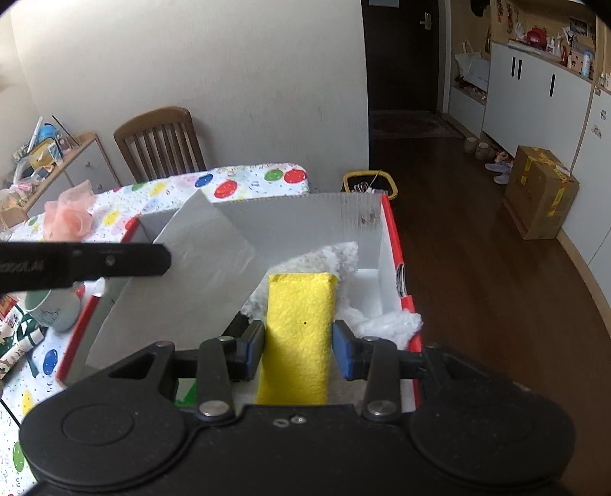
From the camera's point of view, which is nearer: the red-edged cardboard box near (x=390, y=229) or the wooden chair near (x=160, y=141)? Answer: Pretty sure it's the red-edged cardboard box.
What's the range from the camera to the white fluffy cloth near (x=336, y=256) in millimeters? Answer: That's 257 mm.
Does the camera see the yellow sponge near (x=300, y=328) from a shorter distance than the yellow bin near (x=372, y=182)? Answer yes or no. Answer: Yes
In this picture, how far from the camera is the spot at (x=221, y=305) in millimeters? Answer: 192 mm from the camera.
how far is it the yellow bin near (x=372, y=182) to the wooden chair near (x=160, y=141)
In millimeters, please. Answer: approx 1002 mm
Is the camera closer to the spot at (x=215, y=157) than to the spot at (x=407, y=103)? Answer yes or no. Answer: Yes
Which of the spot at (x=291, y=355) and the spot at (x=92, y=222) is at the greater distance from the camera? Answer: The spot at (x=92, y=222) is the farther one.
